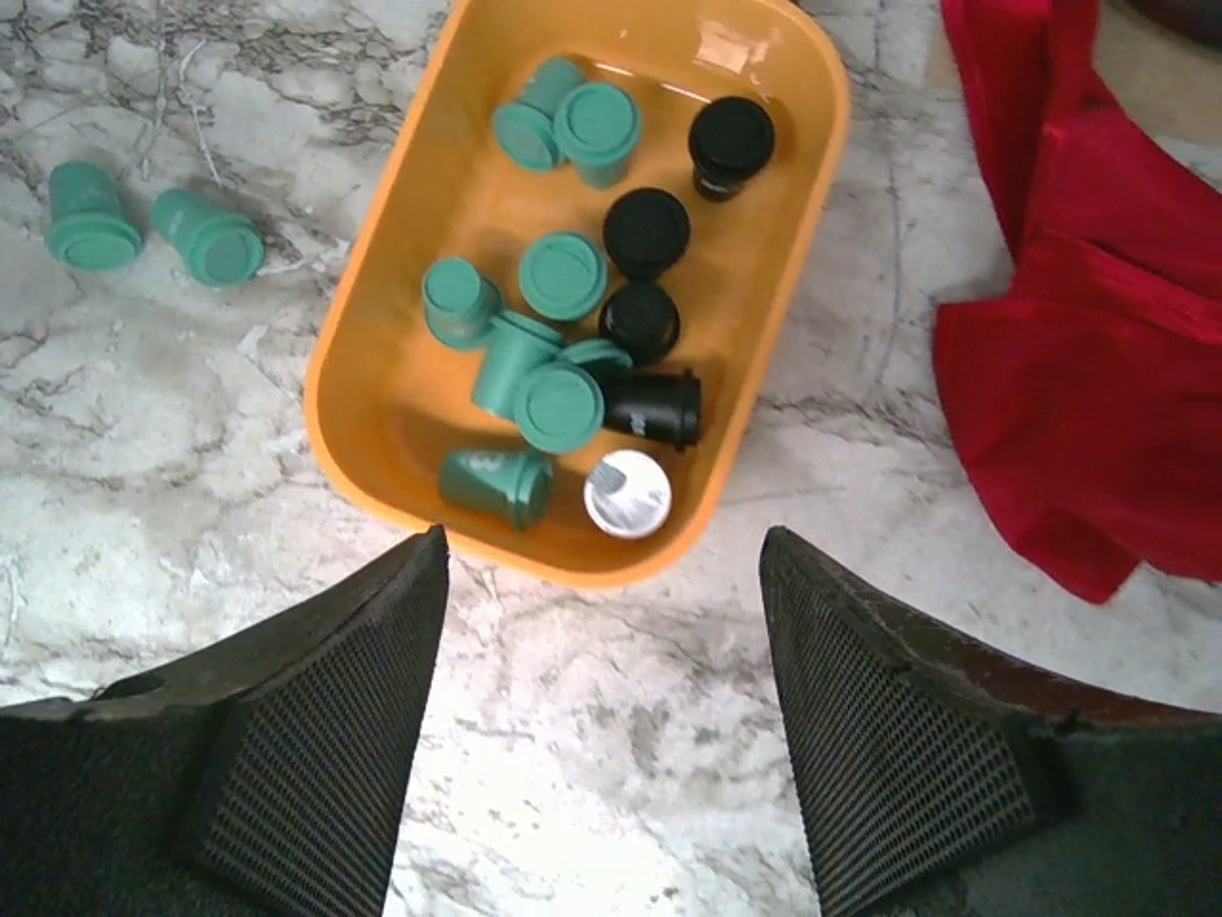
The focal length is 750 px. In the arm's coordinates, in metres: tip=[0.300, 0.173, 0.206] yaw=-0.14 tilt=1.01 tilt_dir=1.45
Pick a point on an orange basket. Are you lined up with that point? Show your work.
Orange basket: pixel (388, 392)
Going straight down, the gripper lands at: (613, 558)
Error right in the picture: about -0.103 m
Error up in the picture: about 0.074 m
Picture right, in the arm's axes = (cos(yaw), sin(yaw)) = (cos(-0.14), sin(-0.14)) = (0.990, -0.140)
Picture up, in the arm's axes = (-sin(yaw), cos(yaw)) = (0.140, 0.990)
Move = error right * picture right + error up * picture up = -0.103 * (0.990, -0.140) + 0.074 * (0.140, 0.990) = (-0.092, 0.088) m
New position = tip + move = (0.300, 0.173) + (-0.092, 0.088) = (0.208, 0.261) m
Distance to move = sqrt((-0.092)^2 + 0.088^2) = 0.127 m
Lined up (within 0.02 m)? 0.127 >= 0.02, so no
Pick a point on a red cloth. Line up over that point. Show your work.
Red cloth: pixel (1079, 381)
Going straight down, the gripper lands at: (613, 558)
Error right in the picture: about 0.197 m
Error up in the picture: about 0.073 m
Picture right, in the arm's axes = (cos(yaw), sin(yaw)) = (cos(-0.14), sin(-0.14)) = (0.990, -0.140)
Picture up, in the arm's axes = (-sin(yaw), cos(yaw)) = (0.140, 0.990)
Move = error right * picture right + error up * picture up = 0.197 * (0.990, -0.140) + 0.073 * (0.140, 0.990) = (0.205, 0.045) m
New position = tip + move = (0.300, 0.173) + (0.205, 0.045) = (0.505, 0.218) m
Distance to move = sqrt(0.205^2 + 0.045^2) = 0.210 m
Lined up before the move (within 0.02 m)? 0.210 >= 0.02, so no
